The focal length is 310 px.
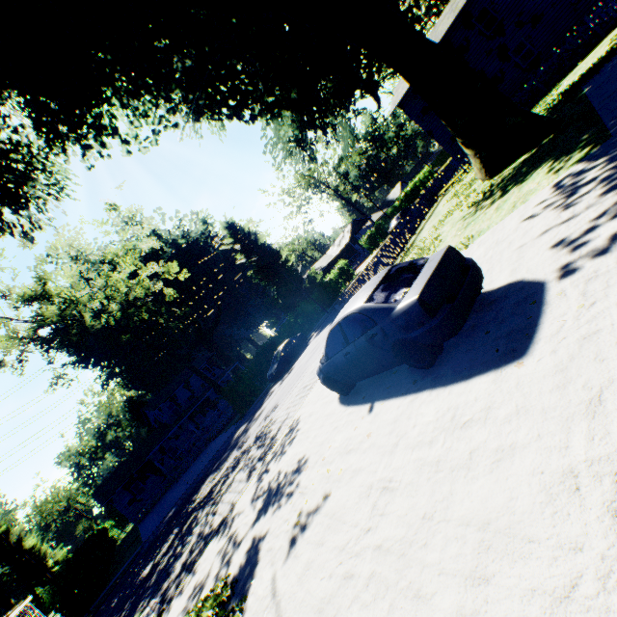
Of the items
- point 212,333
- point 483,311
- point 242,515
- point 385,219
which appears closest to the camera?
point 483,311

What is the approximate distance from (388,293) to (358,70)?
20409 millimetres

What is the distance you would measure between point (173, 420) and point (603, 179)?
4599cm

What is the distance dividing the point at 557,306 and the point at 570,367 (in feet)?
3.68

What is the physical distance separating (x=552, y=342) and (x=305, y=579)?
4.11 meters

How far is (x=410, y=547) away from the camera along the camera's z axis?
2.96 m

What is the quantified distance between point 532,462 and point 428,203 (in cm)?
2471

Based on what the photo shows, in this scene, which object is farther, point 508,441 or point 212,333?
point 212,333

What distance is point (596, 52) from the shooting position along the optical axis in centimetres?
1477

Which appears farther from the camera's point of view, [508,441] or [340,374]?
[340,374]

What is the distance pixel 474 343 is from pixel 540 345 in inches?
46.4

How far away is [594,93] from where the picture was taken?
962 centimetres

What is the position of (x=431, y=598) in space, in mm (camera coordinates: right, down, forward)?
(974, 2294, 2443)

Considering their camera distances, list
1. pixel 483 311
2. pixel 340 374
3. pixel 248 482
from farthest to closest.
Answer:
1. pixel 248 482
2. pixel 340 374
3. pixel 483 311

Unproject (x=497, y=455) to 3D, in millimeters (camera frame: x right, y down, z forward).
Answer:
(1781, 1382, 2900)

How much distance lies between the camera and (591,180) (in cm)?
543

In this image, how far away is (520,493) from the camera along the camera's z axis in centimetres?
247

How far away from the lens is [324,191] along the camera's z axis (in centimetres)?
7738

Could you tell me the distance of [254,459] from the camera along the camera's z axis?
35.5 feet

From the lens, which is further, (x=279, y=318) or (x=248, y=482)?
(x=279, y=318)

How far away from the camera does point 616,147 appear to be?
5.59 meters

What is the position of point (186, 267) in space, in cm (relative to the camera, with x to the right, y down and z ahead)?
(-2074, -697, 5247)

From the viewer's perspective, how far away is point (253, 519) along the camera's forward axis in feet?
22.7
